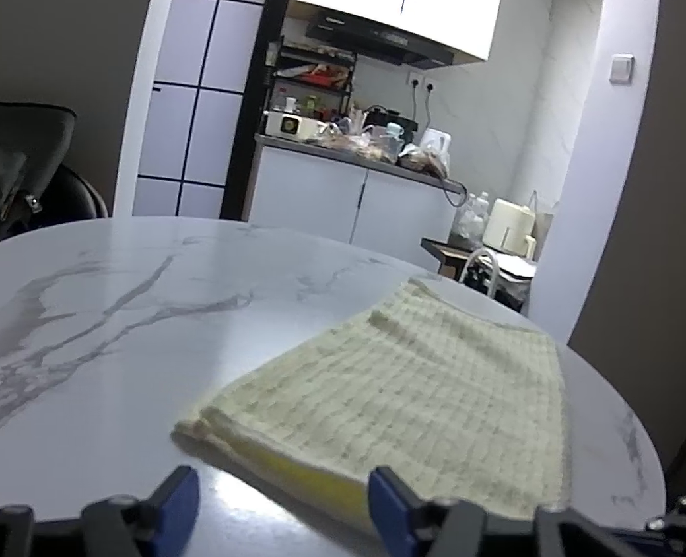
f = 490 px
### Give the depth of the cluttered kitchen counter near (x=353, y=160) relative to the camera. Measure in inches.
86

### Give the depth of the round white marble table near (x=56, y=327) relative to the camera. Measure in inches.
10

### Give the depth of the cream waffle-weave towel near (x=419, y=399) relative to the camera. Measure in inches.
10

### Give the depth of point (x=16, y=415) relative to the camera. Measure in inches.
6

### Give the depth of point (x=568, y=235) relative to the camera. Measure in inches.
52

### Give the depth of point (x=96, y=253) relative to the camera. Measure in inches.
15

